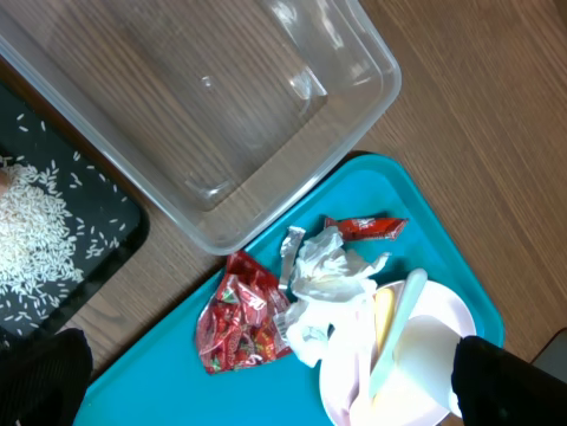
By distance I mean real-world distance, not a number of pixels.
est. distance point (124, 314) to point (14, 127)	0.18 m.
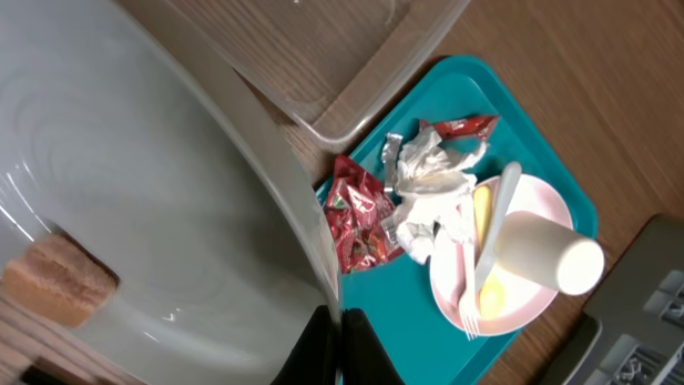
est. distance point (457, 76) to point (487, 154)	0.09 m.
